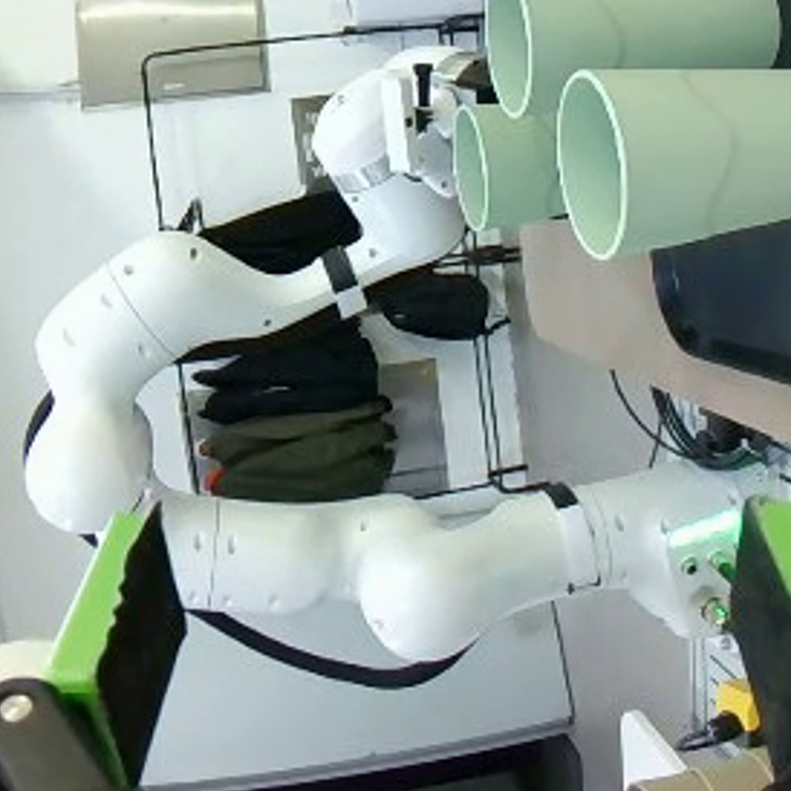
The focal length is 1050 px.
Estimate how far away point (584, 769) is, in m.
4.42
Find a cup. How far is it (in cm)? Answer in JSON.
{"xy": [573, 18], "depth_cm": 53.7}
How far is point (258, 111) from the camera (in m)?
4.24
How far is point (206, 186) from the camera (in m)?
4.19
